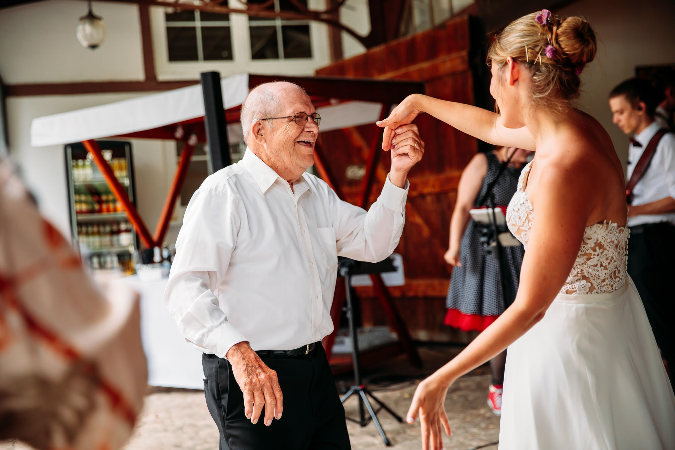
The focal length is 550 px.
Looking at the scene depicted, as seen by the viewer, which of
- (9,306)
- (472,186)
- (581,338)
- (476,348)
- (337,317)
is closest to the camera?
(9,306)

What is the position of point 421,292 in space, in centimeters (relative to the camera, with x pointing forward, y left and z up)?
(522, -79, -64)

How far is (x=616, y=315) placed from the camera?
143cm

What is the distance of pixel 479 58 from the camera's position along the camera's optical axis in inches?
187

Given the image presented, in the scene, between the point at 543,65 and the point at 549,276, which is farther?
the point at 543,65

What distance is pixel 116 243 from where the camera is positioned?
7.11 m

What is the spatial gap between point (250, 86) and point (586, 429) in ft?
8.07

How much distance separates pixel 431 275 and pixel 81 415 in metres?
4.79

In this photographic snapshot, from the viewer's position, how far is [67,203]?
697 cm

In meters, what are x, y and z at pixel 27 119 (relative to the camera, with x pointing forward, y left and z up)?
(7.05, 3.94, 1.34)

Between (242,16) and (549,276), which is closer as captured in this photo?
(549,276)

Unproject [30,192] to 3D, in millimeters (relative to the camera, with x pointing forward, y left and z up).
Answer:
(486, 269, 29)

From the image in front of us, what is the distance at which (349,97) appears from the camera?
12.1ft

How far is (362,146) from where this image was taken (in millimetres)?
5730

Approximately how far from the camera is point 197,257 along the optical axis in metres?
1.56

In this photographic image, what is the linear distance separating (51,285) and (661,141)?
339 cm

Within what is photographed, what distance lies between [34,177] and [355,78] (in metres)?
5.11

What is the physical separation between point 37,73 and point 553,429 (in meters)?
7.59

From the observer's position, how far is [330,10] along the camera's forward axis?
18.8 feet

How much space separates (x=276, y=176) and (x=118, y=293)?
125 cm

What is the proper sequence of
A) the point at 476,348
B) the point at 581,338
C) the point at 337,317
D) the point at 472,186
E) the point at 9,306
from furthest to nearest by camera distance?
1. the point at 337,317
2. the point at 472,186
3. the point at 581,338
4. the point at 476,348
5. the point at 9,306

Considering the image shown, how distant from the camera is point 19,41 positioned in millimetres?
7055

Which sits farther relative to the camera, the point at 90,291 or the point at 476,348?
the point at 476,348
